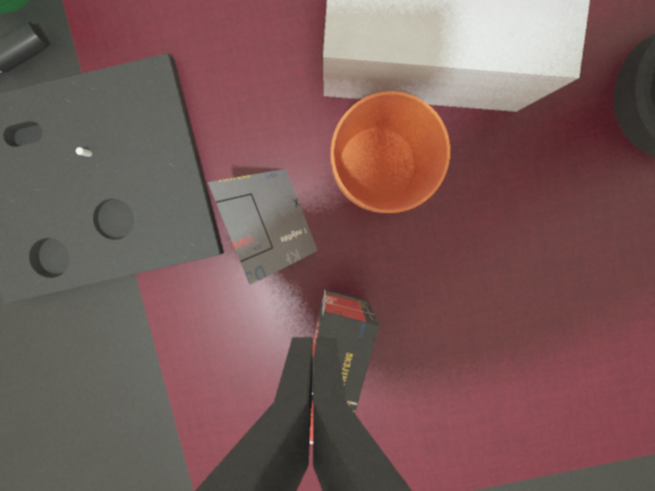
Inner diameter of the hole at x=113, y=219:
1in
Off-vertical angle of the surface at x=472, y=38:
90 degrees
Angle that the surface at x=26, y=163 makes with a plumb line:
90 degrees
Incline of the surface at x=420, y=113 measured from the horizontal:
89 degrees
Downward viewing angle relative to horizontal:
85 degrees
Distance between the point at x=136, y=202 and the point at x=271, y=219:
4in
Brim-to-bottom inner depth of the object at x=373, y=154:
2in
